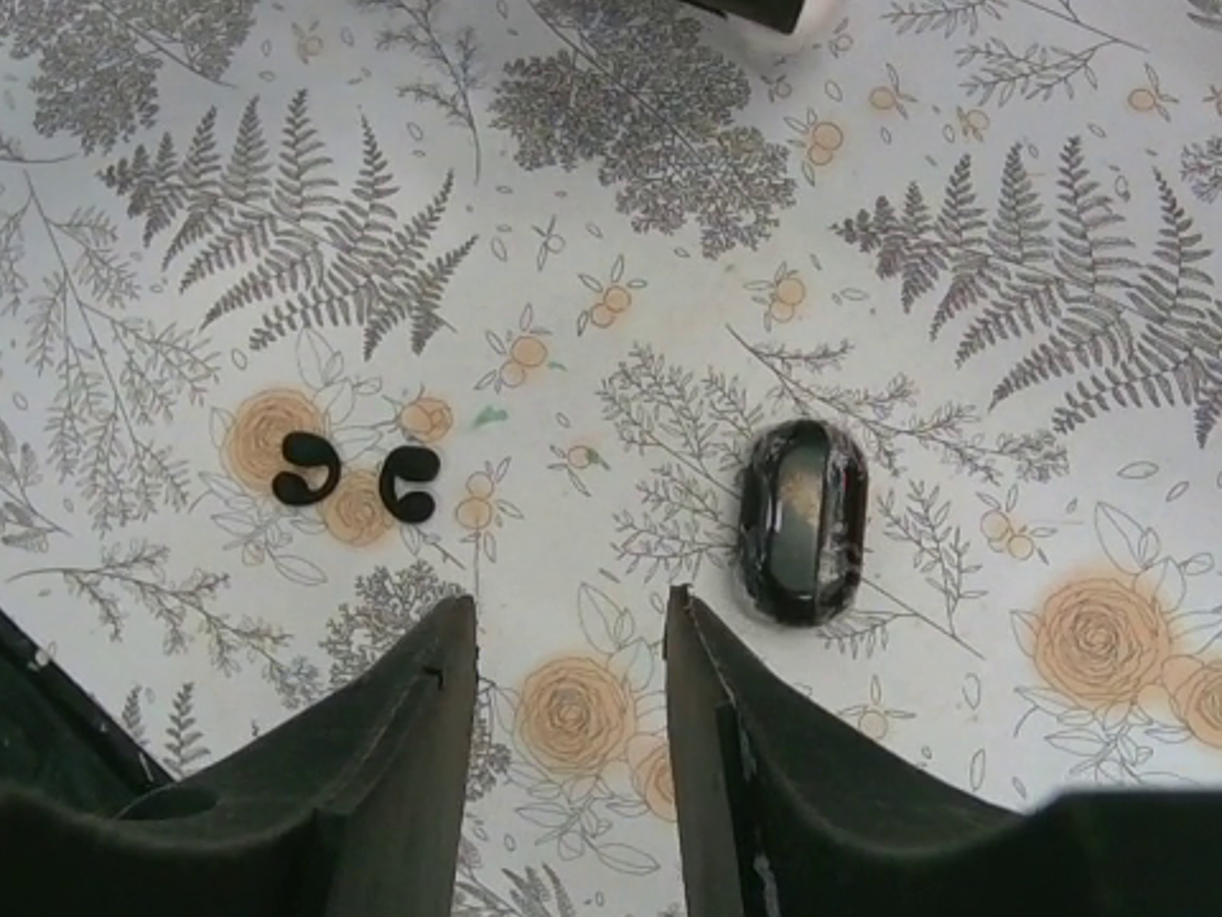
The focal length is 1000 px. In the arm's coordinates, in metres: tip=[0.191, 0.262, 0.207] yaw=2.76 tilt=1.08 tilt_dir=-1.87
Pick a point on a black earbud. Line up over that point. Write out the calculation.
Black earbud: at (411, 462)
Where the gripper would land: (659, 665)
Error right in the image: about -0.085 m
Error up in the image: about 0.069 m
Image right, in the arm's axes = (cos(yaw), sin(yaw)) = (cos(2.76), sin(2.76)) = (-0.928, 0.372)
Image up, in the arm's axes = (-sin(yaw), cos(yaw)) = (-0.372, -0.928)
Move = error right * image right + error up * image up = -0.085 * (-0.928, 0.372) + 0.069 * (-0.372, -0.928) = (0.053, -0.096) m
Target = tip + move = (0.191, 0.262) + (0.053, -0.096) = (0.244, 0.166) m
Length of the move = sqrt(0.053^2 + (-0.096)^2) = 0.110 m
Lined up before the move (within 0.02 m)? 0.110 >= 0.02, so no
